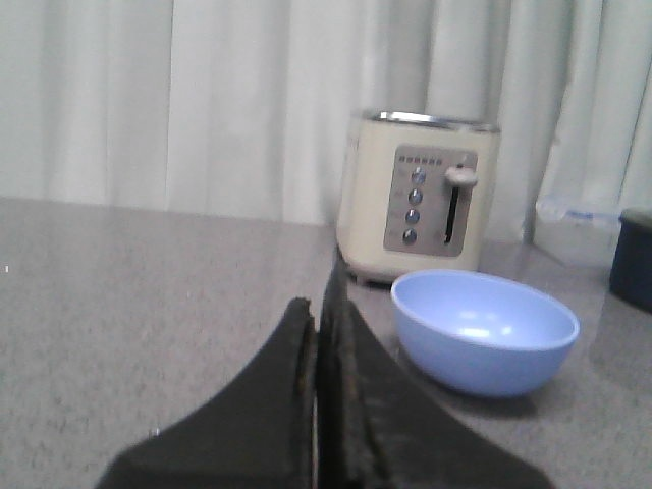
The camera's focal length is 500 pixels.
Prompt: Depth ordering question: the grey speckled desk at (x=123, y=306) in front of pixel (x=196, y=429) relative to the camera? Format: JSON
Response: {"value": false}

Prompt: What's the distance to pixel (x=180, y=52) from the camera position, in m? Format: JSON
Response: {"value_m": 0.723}

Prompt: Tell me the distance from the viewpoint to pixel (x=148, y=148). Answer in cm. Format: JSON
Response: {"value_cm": 75.4}

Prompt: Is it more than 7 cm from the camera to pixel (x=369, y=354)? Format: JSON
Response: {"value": true}

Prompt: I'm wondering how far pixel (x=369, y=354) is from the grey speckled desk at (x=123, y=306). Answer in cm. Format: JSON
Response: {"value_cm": 40.0}

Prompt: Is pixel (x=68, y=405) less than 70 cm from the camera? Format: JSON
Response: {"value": true}

